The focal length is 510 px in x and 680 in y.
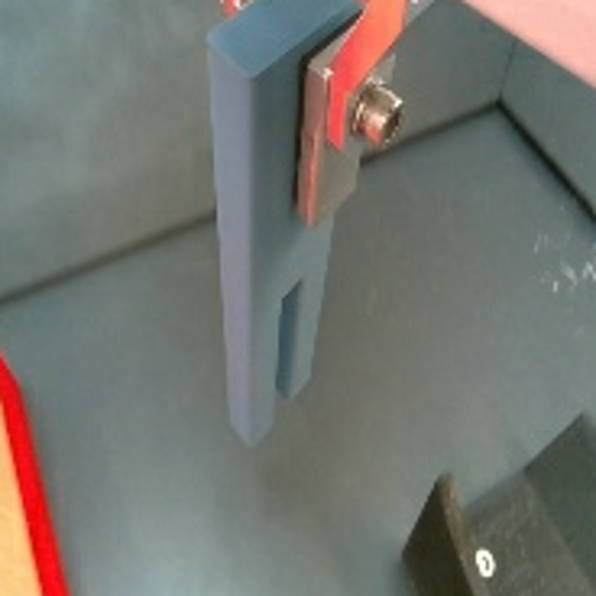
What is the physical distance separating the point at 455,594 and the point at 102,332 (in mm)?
235

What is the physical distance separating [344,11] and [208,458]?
0.22 m

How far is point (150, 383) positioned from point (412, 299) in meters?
0.18

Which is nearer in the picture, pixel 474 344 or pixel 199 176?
pixel 474 344

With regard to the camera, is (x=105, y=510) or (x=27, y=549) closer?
(x=27, y=549)

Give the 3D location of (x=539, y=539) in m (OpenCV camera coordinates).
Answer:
(0.124, 0.093, 0.273)

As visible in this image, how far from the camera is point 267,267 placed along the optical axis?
0.538 feet

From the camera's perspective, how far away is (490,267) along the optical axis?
36.4cm

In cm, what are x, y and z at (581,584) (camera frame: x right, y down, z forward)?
(14.0, 10.6, 26.4)

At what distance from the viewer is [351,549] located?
0.899ft

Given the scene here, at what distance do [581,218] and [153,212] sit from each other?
316 mm

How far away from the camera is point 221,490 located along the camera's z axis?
285 mm

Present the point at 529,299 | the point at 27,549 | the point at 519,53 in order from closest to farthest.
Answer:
1. the point at 27,549
2. the point at 529,299
3. the point at 519,53

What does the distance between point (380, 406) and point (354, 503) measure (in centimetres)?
4.9

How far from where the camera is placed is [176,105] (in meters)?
0.35

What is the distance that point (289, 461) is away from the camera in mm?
295

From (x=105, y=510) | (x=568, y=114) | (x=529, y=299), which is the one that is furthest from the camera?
(x=568, y=114)

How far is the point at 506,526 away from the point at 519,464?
0.03 meters

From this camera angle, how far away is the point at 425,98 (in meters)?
0.42

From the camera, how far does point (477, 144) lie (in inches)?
16.68

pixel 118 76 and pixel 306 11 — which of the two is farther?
pixel 118 76

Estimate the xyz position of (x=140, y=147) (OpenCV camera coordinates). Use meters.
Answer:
(-0.111, -0.080, 0.348)

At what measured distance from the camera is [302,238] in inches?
6.80
